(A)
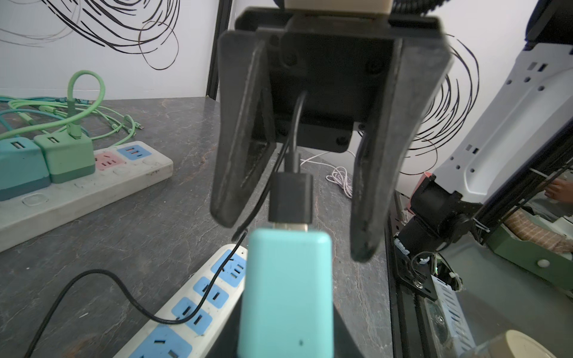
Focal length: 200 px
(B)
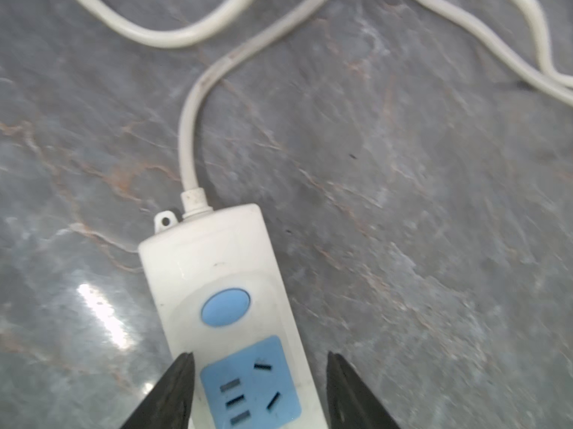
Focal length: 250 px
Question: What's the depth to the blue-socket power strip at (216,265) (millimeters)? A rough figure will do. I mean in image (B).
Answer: ~92 millimeters

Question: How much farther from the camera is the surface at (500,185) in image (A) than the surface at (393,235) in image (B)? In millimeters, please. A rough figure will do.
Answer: 407 millimeters

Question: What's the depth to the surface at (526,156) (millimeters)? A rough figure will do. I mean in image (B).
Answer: ~191 millimeters

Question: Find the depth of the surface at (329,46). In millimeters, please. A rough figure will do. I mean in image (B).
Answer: ~151 millimeters

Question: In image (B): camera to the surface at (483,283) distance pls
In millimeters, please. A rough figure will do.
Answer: ~174 millimeters

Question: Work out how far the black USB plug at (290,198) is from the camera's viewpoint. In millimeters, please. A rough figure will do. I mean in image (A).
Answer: ~67 millimeters

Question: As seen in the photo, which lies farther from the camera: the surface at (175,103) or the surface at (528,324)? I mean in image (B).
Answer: the surface at (528,324)

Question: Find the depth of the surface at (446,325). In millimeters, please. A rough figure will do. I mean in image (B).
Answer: ~164 millimeters

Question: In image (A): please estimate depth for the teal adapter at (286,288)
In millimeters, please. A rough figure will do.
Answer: ~53 millimeters

